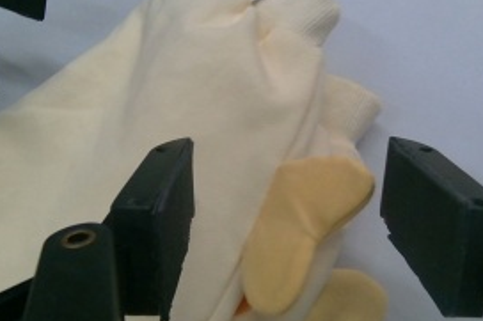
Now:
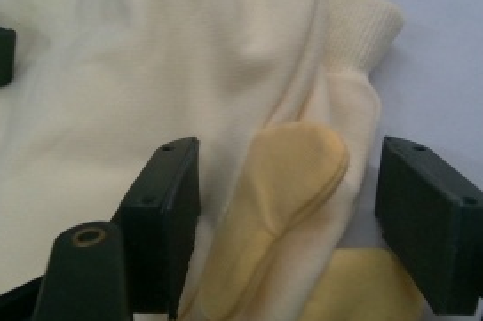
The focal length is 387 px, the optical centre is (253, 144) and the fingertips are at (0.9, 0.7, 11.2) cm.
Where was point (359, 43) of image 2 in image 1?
[351, 121]
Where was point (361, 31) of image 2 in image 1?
[353, 112]
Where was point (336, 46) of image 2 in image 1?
[334, 121]
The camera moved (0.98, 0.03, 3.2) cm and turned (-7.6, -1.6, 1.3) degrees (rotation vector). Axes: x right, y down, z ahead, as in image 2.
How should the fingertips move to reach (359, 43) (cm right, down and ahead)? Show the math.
Same point in image 1: (351, 121)
Lens distortion: small
Without the rotation = (351, 121) rotated by (7.6, 1.6, -1.3) degrees = (363, 66)
Disparity in y = 66 − 43 = 23 px
Pixels from centre = 66 − 144 = -78 px
Depth = (focal length × move down − pixels from centre × move ahead) / disparity = (387 × 0.03 − (-78) × 3.2) / 23 = (11.61 − (-249.6)) / 23 = 261.21 / 23 = 11.4 cm
Right of the camera = (x − centre x) × depth / focal length = (359 − 253) × 11.4 / 387 = 3.1 cm
Down from the camera = (y − centre y) × depth / focal length = (43 − 144) × 11.4 / 387 = -3.0 cm
Offset = (right, down, depth) − fingertips = (3.1, -3.0, 11.4) − (0.9, 0.7, 11.2) = (2.2, -3.7, 0.2) cm
Would closing now pinch that exact spot? no
